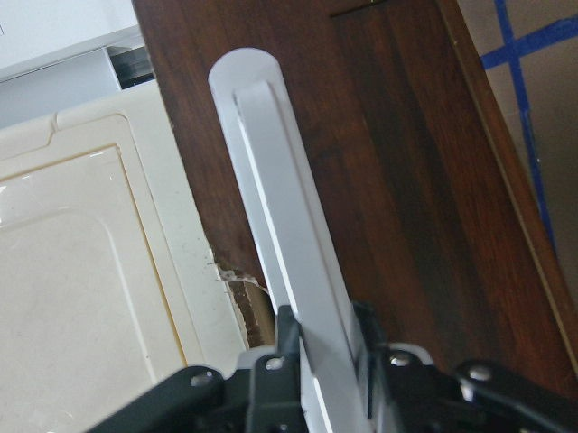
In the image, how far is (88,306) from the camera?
0.270 metres

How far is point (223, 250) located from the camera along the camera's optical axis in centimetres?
19.6

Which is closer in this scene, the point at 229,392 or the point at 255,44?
the point at 229,392

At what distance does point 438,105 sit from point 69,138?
0.241 metres

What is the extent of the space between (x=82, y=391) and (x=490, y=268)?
0.885 ft

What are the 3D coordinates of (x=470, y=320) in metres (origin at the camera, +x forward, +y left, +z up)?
(0.266, -0.109, -0.067)

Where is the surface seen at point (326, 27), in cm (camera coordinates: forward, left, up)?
(19.9, -1.4, 8.9)

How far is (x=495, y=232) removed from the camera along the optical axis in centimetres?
27.0

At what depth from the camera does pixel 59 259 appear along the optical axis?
270mm

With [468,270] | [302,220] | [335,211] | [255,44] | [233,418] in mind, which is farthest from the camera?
[468,270]

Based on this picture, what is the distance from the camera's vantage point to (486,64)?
0.276 m

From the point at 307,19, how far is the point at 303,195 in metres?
0.102

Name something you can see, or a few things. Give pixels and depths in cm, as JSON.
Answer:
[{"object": "white bar", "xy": [271, 207], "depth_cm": 14.2}]

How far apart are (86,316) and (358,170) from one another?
19.6 centimetres

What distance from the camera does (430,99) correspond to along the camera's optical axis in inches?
10.86

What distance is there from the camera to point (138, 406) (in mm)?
94

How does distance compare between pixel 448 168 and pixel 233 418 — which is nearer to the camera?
pixel 233 418

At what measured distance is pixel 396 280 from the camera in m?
0.266
